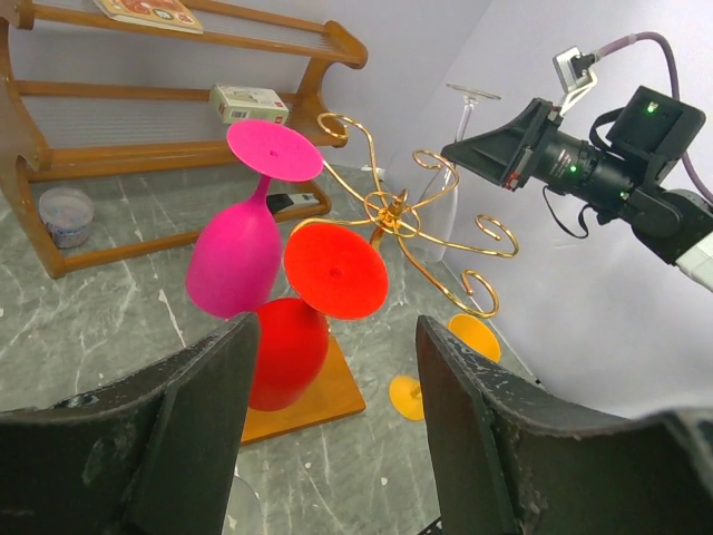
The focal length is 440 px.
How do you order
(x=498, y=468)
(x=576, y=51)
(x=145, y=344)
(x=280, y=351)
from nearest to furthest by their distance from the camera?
1. (x=498, y=468)
2. (x=280, y=351)
3. (x=576, y=51)
4. (x=145, y=344)

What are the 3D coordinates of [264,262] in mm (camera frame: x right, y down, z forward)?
(-79, -7, 381)

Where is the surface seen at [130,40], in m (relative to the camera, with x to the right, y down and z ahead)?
(-0.313, -0.321, 0.602)

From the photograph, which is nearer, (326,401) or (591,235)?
(326,401)

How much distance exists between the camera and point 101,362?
0.50m

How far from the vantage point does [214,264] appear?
371mm

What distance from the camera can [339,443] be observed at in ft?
1.88

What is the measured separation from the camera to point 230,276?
374mm

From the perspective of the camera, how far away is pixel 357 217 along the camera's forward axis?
0.94 metres

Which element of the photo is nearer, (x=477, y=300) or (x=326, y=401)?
(x=326, y=401)

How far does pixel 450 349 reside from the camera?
0.12 meters

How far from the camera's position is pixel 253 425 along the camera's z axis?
1.690ft

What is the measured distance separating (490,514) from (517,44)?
3.164ft

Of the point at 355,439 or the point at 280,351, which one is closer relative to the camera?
the point at 280,351

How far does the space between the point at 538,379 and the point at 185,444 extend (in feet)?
3.07

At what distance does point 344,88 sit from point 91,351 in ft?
2.20

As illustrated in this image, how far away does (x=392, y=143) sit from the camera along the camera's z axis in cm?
109.4

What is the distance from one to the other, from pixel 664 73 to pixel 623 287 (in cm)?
35.3

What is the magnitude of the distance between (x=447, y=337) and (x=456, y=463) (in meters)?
0.04

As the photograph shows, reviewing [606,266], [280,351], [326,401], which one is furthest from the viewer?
[606,266]

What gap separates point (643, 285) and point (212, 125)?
77.0 cm

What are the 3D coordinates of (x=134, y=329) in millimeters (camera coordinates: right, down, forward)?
(-279, 74, 547)

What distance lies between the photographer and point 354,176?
105.8 centimetres
